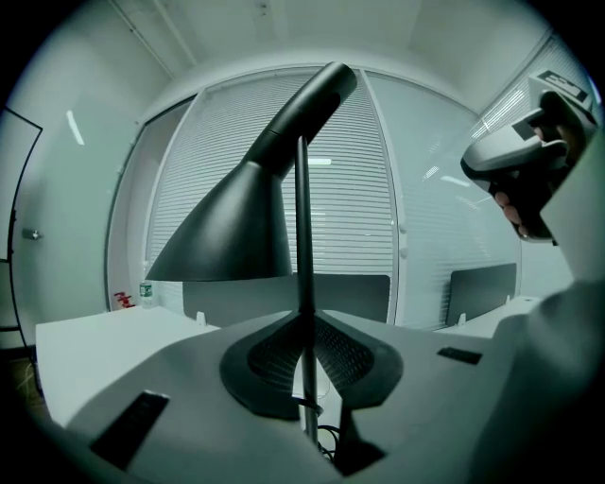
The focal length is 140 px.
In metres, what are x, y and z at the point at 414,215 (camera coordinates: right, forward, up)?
(0.449, 0.490, 0.107)

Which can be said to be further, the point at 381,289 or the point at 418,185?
the point at 418,185

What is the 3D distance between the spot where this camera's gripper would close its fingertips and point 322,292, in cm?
35.8

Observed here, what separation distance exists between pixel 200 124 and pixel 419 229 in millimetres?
1293

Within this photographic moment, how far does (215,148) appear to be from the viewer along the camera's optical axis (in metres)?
0.577

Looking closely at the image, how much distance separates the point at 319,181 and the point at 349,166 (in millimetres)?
147

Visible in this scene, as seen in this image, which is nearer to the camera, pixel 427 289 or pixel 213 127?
pixel 427 289

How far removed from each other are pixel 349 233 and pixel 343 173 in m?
0.243

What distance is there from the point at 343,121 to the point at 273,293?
81.9 cm

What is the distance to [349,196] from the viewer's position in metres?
0.515

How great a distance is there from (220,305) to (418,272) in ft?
2.492

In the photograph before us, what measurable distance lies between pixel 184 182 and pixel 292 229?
0.615m

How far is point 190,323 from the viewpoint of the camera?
17.69 inches

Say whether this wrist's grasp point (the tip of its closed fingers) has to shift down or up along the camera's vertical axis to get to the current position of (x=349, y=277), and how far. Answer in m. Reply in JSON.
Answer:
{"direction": "down", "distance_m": 0.065}

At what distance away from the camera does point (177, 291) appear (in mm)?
492

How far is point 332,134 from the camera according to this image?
0.551m

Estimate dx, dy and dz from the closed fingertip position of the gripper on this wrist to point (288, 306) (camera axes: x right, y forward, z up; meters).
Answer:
(-0.058, 0.339, -0.165)

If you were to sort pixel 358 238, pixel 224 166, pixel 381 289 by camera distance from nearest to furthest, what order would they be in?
pixel 381 289 < pixel 358 238 < pixel 224 166

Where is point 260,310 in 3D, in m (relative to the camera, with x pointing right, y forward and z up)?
(-0.149, 0.452, -0.239)

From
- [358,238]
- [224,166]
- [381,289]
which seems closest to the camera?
[381,289]

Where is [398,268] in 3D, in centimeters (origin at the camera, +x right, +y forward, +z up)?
(34.4, 45.8, -10.1)

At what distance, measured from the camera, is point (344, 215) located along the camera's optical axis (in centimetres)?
50.8

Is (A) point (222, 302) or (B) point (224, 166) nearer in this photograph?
(A) point (222, 302)

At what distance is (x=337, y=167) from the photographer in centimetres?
53.1

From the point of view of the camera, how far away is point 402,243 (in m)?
0.459

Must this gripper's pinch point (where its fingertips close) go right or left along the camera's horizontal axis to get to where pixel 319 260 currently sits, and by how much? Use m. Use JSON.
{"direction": "right", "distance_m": 0.048}

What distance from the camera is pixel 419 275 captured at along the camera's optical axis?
0.461m
